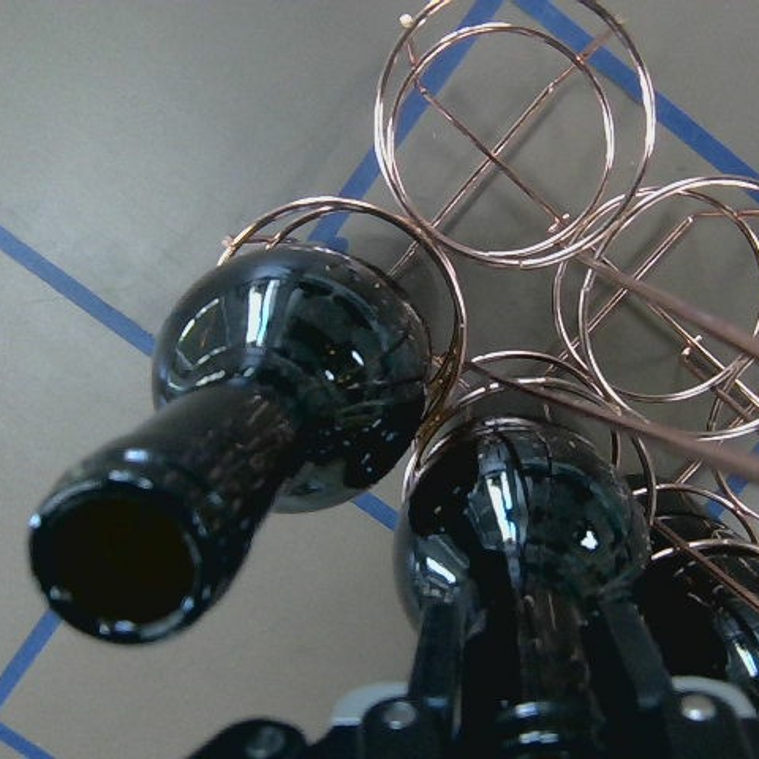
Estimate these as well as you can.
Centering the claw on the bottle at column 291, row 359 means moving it 5.7 cm left and 6.0 cm up.
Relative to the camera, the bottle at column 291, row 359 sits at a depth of 18.4 cm.
